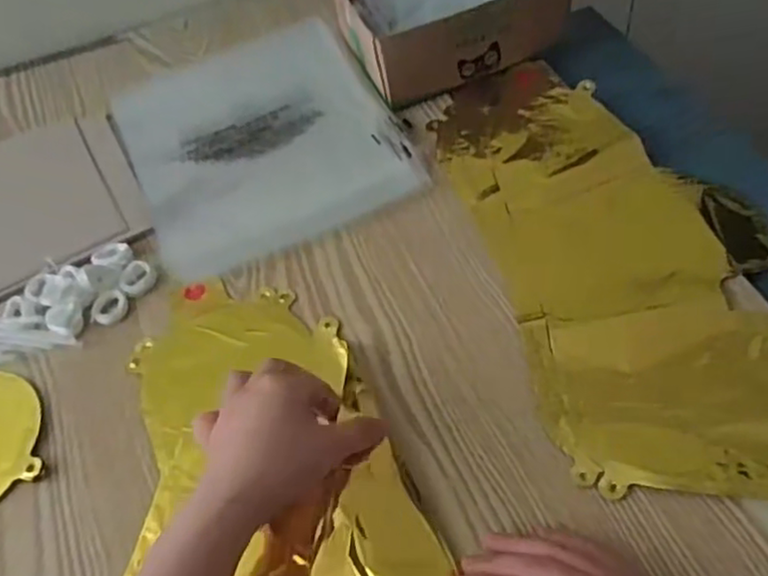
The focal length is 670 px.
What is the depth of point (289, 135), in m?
0.559
